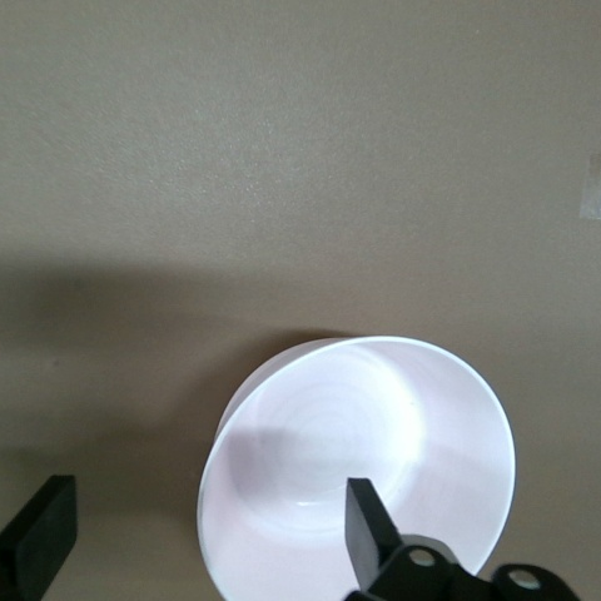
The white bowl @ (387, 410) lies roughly 87 mm from the fingertips.
